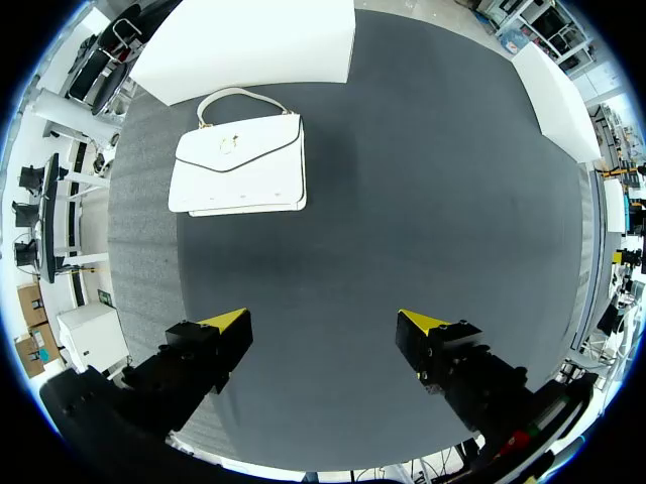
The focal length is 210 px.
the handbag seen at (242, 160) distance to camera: 9.7 inches.
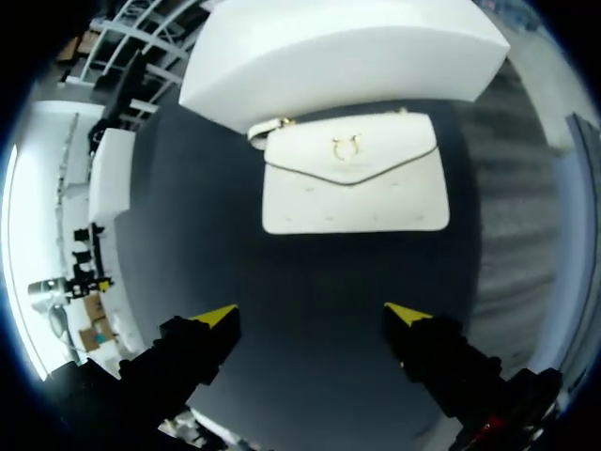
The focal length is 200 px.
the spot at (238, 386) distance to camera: 14.7 inches.
